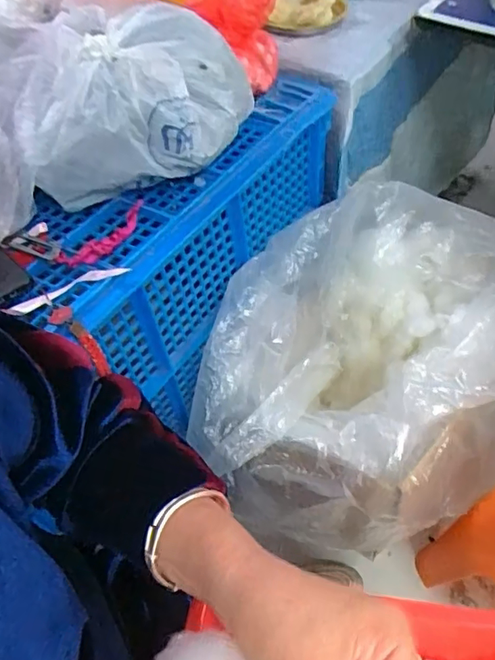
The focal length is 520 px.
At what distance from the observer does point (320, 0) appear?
2.641ft

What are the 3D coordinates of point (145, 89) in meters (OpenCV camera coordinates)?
(-0.089, -0.208, 0.517)

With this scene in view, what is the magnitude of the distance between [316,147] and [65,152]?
337 mm

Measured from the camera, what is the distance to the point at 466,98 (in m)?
1.086

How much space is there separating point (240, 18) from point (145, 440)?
1.586 feet

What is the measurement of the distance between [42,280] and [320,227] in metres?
0.334

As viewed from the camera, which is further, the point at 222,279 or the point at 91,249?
the point at 222,279

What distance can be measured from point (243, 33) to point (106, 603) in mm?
602

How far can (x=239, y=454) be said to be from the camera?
1.978 ft

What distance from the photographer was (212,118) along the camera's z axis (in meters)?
0.563

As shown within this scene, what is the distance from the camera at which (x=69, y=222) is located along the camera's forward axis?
1.946 feet

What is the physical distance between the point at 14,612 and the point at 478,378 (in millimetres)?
590

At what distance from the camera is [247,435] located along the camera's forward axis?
1.981ft

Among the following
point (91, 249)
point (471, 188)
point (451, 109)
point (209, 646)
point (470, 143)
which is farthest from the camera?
point (471, 188)

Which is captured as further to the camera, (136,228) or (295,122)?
(295,122)

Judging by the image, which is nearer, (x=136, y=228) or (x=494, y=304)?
(x=136, y=228)

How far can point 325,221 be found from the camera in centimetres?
67.2

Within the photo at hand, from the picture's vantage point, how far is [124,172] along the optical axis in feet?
1.765

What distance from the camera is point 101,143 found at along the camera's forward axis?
51.8cm

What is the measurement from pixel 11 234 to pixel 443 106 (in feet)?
2.966

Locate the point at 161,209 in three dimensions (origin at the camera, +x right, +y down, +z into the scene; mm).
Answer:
(-88, -120, 583)

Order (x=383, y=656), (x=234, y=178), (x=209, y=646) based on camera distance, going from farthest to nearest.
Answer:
(x=234, y=178) > (x=209, y=646) > (x=383, y=656)

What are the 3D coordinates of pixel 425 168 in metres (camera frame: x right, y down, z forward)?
(0.408, -0.353, 1.228)
